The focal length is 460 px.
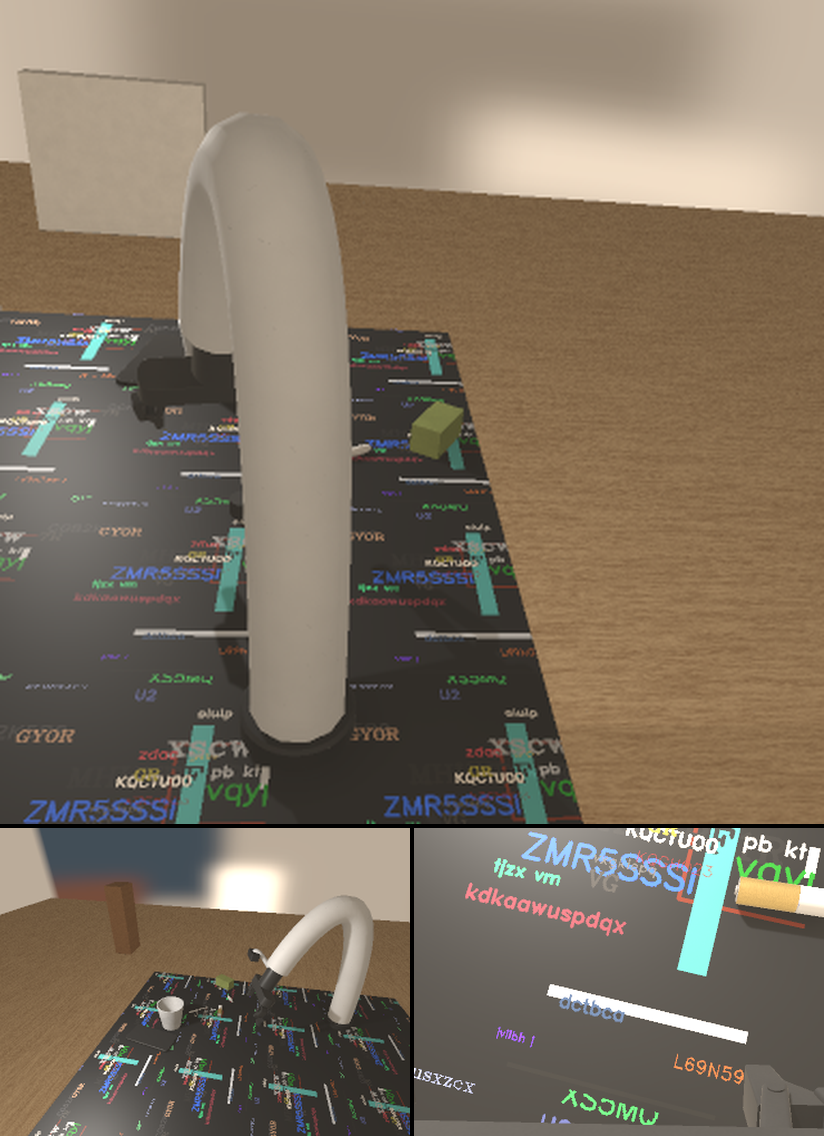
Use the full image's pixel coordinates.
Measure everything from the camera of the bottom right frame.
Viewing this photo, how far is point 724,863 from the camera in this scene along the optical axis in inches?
9.85

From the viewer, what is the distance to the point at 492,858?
0.268 metres

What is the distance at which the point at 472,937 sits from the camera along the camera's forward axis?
0.860 ft

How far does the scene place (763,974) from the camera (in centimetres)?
23.8

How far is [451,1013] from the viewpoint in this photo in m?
0.257

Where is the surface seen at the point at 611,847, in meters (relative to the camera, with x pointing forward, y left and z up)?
(0.260, 0.004, 0.075)

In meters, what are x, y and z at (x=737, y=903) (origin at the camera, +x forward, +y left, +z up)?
(0.239, -0.062, 0.041)

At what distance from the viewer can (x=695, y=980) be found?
24.2 centimetres

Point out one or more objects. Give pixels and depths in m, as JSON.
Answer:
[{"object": "battery", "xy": [786, 897], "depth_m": 0.229}]

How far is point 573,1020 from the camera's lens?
9.73 inches

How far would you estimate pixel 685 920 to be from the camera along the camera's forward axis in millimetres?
248
